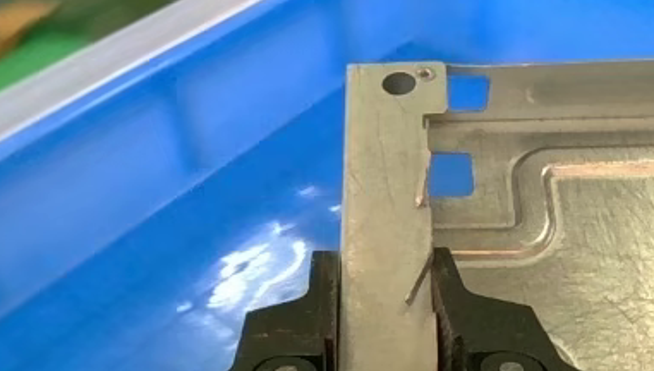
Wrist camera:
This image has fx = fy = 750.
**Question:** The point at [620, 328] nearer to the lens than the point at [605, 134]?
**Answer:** yes

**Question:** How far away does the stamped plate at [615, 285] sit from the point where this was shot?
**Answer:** approx. 0.178 meters

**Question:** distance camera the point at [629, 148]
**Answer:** approx. 0.200 meters

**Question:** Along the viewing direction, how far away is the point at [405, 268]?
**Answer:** approx. 0.164 meters

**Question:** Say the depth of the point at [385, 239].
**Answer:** approx. 0.169 meters

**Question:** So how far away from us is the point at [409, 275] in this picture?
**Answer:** approx. 0.163 meters

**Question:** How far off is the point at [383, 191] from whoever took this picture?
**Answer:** approx. 0.177 meters

